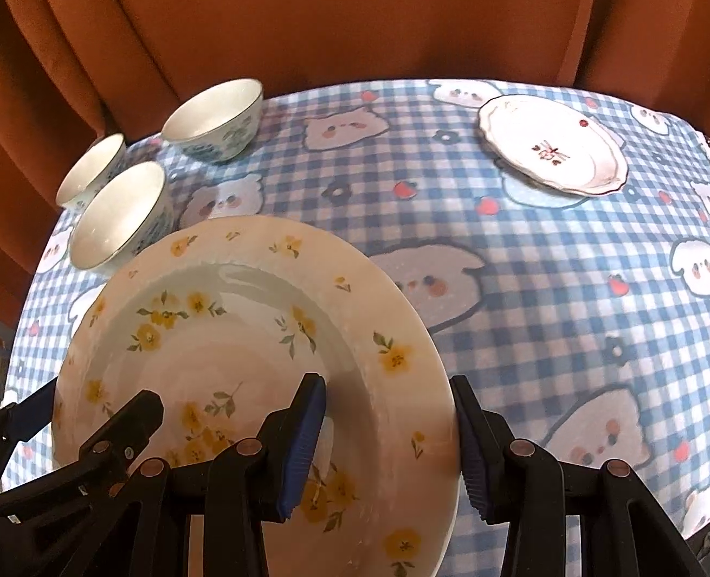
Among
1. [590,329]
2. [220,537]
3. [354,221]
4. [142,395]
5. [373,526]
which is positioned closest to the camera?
[220,537]

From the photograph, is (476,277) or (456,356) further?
(476,277)

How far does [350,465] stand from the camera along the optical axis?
0.338 feet

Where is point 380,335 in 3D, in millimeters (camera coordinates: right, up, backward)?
(8, -16, -110)

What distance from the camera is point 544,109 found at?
320 millimetres

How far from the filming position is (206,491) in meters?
0.063

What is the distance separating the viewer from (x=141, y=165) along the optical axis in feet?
0.903

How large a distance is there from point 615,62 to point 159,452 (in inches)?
26.84

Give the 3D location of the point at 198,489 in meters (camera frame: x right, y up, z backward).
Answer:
(-0.039, -0.047, -0.062)

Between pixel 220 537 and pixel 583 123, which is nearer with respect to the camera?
pixel 220 537

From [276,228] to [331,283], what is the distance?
0.040 meters

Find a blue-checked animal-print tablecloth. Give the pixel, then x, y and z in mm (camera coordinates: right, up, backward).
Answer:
(576, 307), at (178, -14, -225)

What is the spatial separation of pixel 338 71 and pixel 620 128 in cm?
42.7

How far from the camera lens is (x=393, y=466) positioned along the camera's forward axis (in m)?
0.089

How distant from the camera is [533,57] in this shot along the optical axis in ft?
1.118

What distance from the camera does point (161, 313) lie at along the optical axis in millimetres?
150

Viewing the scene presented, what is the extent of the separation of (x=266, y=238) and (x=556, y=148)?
34.6 centimetres

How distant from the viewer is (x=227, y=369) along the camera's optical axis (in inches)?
5.61

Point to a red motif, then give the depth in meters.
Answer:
[583, 123], 0.299 meters
